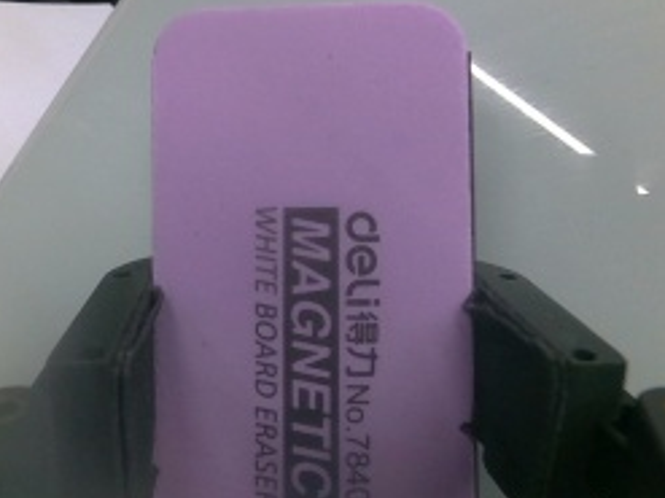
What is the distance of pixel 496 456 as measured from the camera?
0.277ft

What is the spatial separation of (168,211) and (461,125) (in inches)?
1.81

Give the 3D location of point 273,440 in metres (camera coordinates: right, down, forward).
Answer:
(-0.009, 0.029, 0.086)

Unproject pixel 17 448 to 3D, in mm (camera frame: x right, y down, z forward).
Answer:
(-33, 21, 57)

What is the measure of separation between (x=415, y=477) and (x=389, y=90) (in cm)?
5.8

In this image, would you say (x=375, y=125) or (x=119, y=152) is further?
(x=119, y=152)

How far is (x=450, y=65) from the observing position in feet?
0.297

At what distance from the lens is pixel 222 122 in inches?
3.49

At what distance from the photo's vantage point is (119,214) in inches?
5.99

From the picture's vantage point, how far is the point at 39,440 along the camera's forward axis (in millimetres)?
59

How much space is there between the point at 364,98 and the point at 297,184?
0.64 inches

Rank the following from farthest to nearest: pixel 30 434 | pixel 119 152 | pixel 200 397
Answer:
pixel 119 152 → pixel 200 397 → pixel 30 434

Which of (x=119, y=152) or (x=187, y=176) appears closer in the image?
(x=187, y=176)

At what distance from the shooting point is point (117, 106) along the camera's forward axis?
15.4 centimetres

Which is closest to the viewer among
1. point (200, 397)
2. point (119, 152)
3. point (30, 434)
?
point (30, 434)

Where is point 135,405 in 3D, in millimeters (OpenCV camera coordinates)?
(-26, 21, 74)

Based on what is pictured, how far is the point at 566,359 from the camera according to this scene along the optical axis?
7.3 cm

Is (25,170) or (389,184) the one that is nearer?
(389,184)

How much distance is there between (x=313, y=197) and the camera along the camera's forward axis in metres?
0.089

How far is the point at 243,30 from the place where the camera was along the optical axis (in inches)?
3.52

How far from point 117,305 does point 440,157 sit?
5.2cm

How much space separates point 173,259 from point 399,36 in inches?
1.88

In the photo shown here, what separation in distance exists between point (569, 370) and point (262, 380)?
41 millimetres
